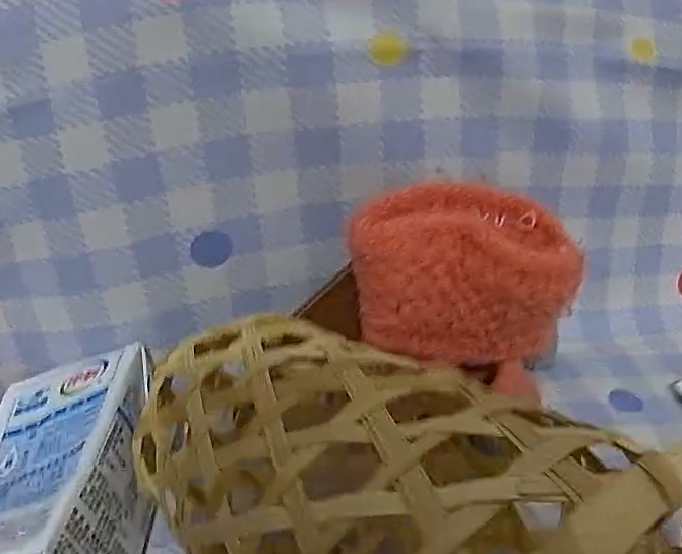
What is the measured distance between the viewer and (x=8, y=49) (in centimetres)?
17.8

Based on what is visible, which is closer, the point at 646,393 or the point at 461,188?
the point at 461,188

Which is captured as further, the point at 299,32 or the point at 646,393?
the point at 646,393

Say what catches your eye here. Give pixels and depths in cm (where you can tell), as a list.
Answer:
- milk carton (50,511): 14.6 cm
- woven bamboo basket (414,540)

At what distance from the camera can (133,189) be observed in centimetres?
20.8

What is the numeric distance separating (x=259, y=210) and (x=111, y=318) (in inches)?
2.74

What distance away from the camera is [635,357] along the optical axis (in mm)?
259

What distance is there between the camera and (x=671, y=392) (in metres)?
0.236

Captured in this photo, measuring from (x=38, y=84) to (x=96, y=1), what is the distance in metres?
0.033

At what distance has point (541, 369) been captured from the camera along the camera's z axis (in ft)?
0.817

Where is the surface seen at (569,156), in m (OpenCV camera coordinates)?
(0.091, -0.052, 0.240)

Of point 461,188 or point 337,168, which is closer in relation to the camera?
point 461,188

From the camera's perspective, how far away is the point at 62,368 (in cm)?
23.2

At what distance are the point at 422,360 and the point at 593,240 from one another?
0.131m

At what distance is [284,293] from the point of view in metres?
0.241

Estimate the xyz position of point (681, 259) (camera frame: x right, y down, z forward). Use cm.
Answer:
(16.5, -1.7, 27.7)

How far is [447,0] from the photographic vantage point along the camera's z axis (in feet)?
0.674
